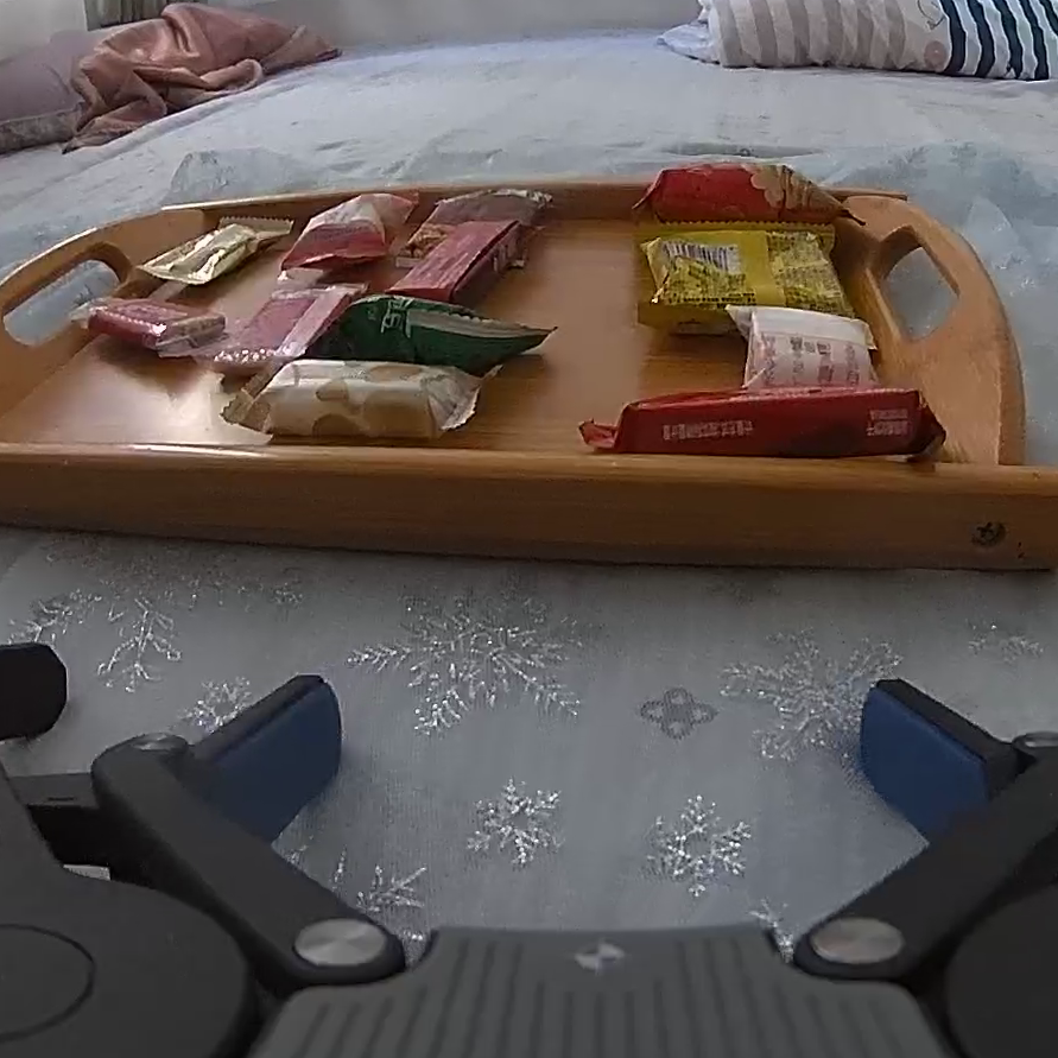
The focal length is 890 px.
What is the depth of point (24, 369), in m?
0.282
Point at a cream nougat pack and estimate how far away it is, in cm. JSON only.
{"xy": [365, 399], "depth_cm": 23.0}
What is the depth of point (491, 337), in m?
0.256
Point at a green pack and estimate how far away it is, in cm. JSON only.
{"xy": [424, 331], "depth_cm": 25.0}
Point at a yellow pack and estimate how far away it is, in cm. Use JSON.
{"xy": [739, 278], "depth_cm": 29.5}
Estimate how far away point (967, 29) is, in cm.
101.9
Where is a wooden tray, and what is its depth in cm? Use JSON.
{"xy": [472, 498], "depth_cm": 19.2}
